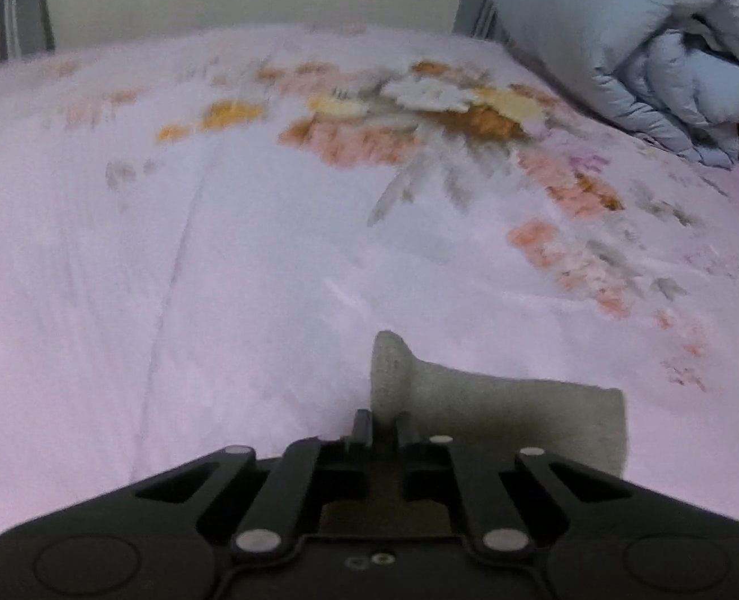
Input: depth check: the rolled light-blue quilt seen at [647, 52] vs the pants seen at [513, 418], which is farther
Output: The rolled light-blue quilt
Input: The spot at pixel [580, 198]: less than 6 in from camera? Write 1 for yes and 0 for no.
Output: 0
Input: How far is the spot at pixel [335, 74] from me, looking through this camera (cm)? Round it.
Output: 46 cm
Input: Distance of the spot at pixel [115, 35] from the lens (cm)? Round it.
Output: 107 cm
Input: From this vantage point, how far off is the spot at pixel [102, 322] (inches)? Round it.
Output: 7 in
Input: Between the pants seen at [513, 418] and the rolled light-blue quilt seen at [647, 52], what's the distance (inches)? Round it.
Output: 25 in
